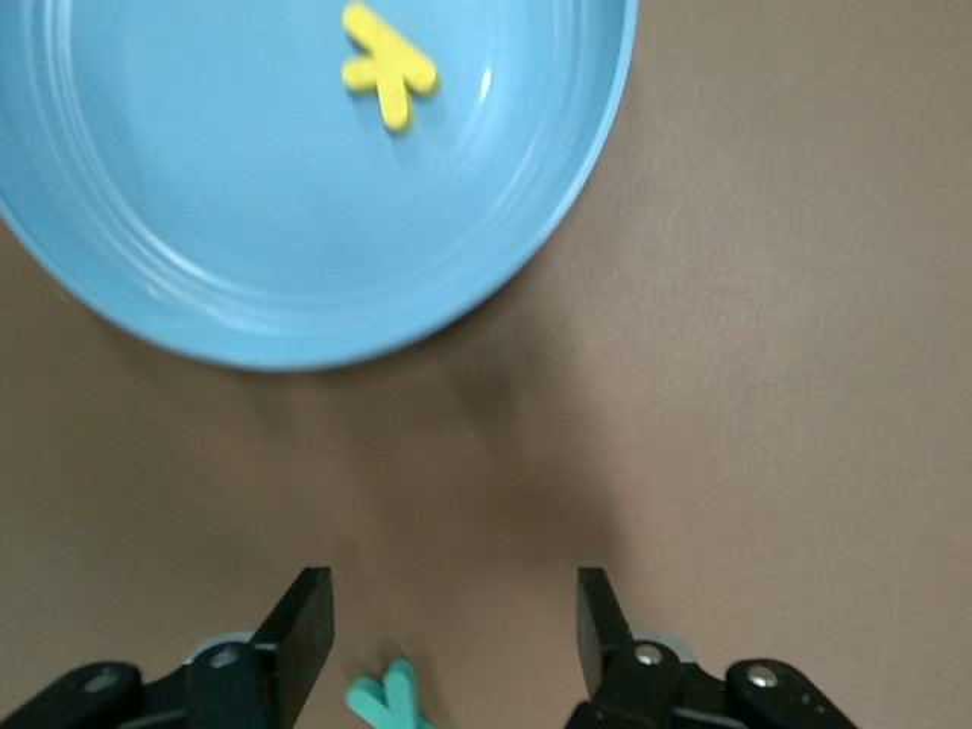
Q1. Tell me how far the end effector's fingertips are from the round mid-blue plate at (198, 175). Give it in millimeters. Leave out the unit.
A1. 150

